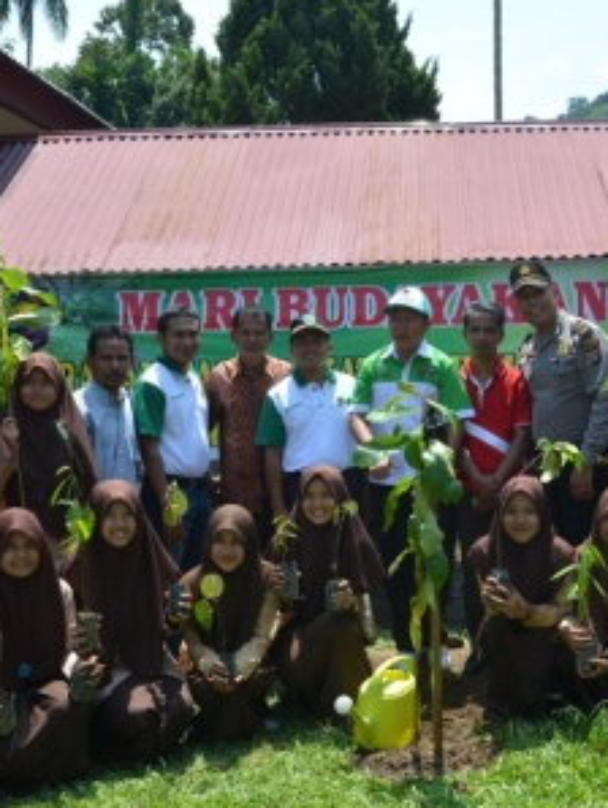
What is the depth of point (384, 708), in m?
4.46
